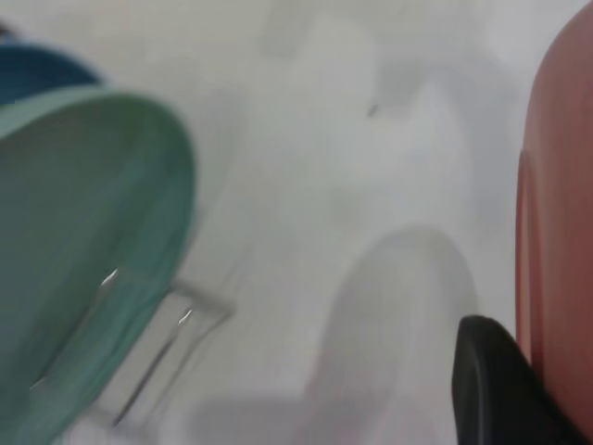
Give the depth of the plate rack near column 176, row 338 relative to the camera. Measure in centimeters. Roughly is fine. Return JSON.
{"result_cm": 33}
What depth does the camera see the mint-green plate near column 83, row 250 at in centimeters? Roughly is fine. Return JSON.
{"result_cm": 27}
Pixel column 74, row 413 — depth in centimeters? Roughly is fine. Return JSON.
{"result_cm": 31}
